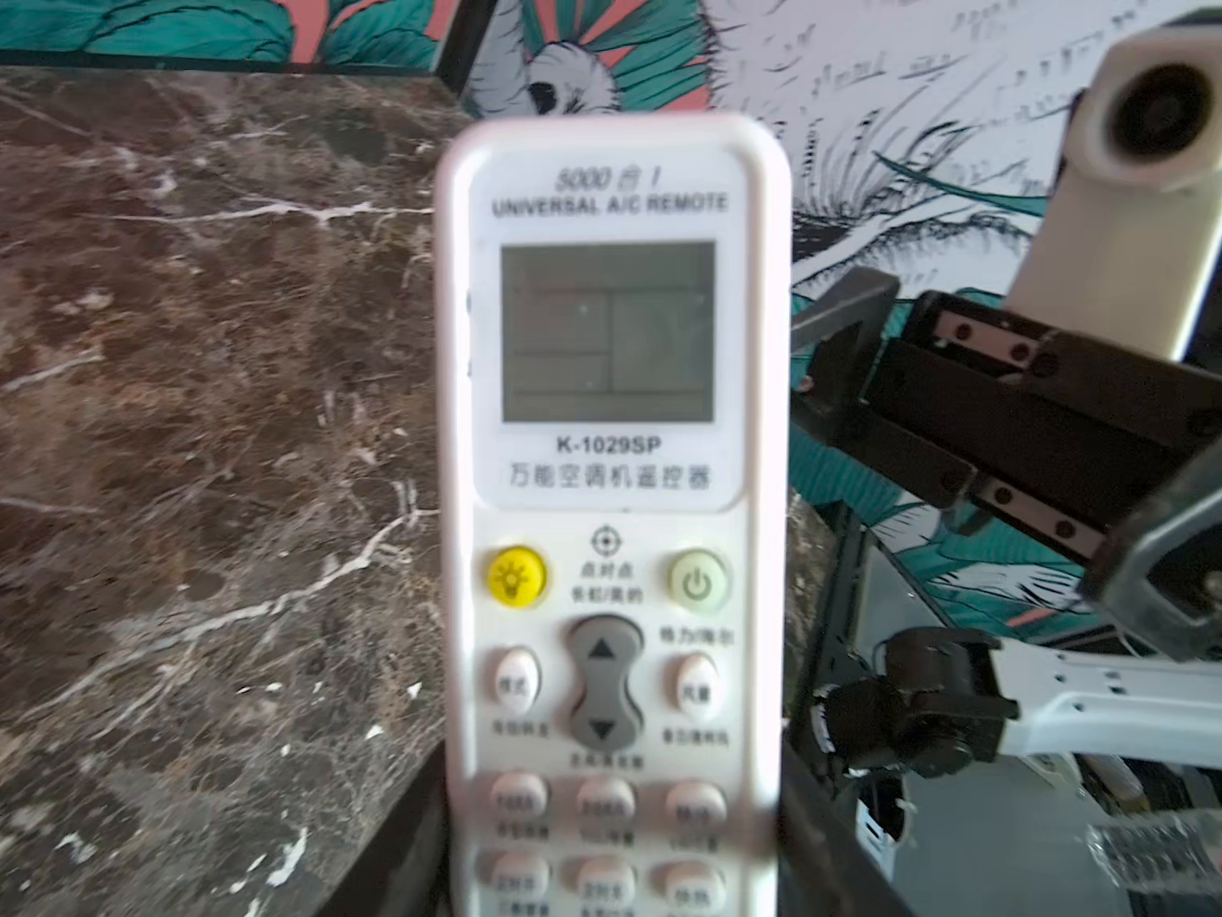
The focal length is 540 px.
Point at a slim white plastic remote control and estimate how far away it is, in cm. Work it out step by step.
Pixel: (612, 227)
Opposite edges: (443, 534), (783, 534)
Span in the image = 783 - 443 = 340 px
True span ≈ 4.7 cm
Depth = focal length · true span / span in the image = 540 · 4.7 / 340 = 7.5 cm
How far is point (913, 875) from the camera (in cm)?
45.8
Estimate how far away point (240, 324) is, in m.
0.35
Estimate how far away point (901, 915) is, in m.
0.06
